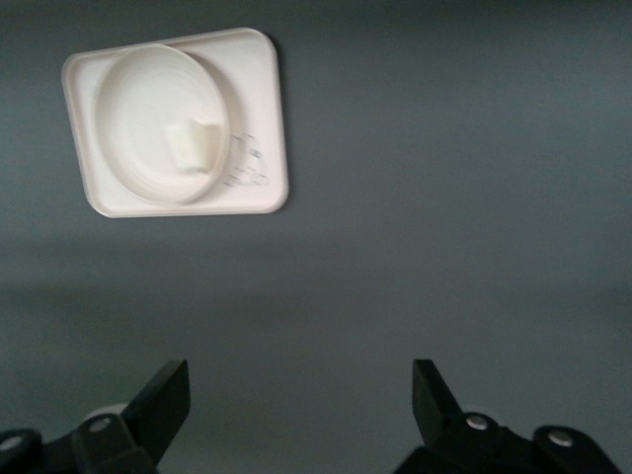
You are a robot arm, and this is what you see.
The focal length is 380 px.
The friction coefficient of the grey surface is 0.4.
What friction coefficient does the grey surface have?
The grey surface has a friction coefficient of 0.4.
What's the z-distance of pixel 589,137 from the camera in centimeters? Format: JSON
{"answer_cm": 39.8}
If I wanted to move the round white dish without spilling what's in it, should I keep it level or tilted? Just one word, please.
Level
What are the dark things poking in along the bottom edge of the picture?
They are the black fingers of a gripper, with metal screws visible on them.
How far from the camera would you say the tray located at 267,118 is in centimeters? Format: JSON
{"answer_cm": 46.9}
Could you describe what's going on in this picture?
A pale rectangular tray with rounded corners sits on a plain dark grey surface, holding a round white dish with a small whitish block in it. Two black gripper fingers reach in from the bottom edge, and the rest of the surface is empty.
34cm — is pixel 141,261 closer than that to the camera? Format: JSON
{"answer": false}
